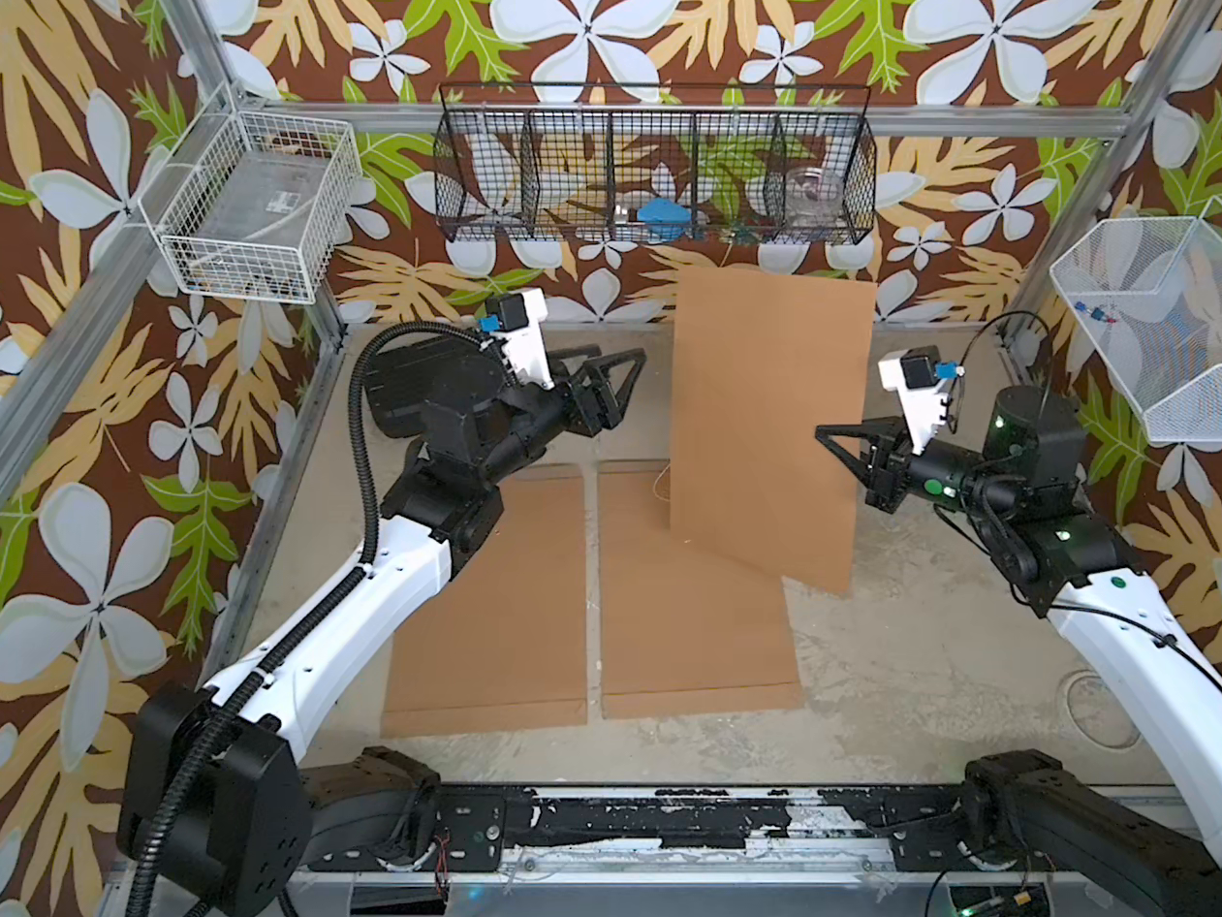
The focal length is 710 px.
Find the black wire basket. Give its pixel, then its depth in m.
(674, 164), 1.011 m
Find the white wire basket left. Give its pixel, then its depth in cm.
(281, 180), 92.3 cm
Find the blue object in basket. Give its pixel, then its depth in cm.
(666, 220), 95.4 cm
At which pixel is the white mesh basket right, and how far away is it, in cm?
(1189, 313), 86.6 cm
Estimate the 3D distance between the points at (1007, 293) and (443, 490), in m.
1.046
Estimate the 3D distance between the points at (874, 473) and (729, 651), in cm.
34.3
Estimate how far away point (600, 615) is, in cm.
91.3
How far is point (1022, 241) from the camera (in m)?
1.132
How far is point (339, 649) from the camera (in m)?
0.465
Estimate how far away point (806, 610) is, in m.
0.927
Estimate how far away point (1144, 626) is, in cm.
49.0
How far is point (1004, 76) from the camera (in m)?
0.924
